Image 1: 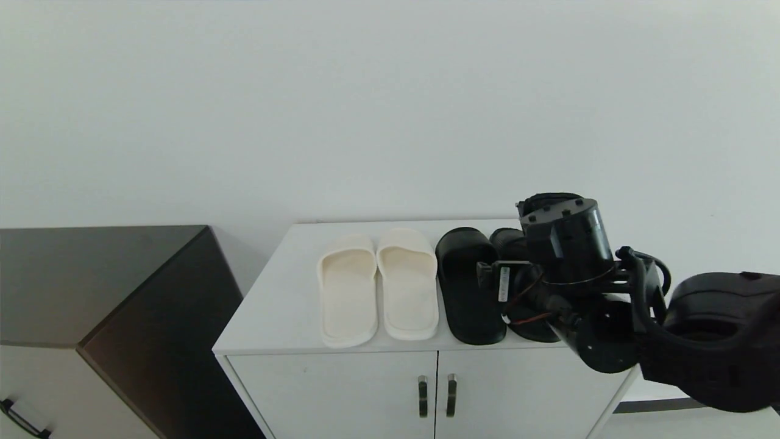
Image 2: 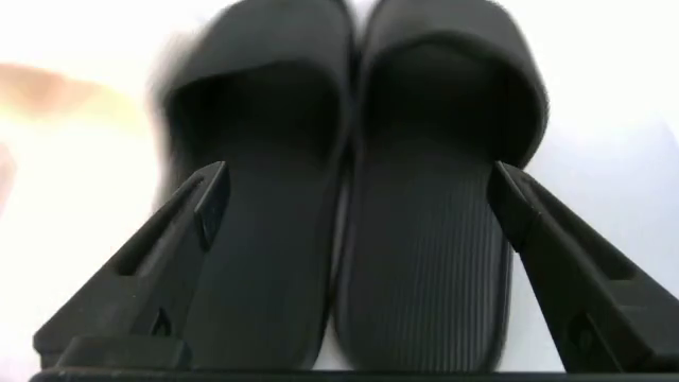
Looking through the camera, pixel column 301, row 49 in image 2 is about 17.3 centimetres away.
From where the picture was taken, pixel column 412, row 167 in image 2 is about 21.4 centimetres away.
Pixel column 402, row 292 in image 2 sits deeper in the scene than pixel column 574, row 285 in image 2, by 11.1 centimetres.
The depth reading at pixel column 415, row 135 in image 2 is 21.9 centimetres.
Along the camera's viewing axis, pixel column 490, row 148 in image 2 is 21.0 centimetres out.
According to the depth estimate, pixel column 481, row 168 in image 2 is 20.8 centimetres from the camera.
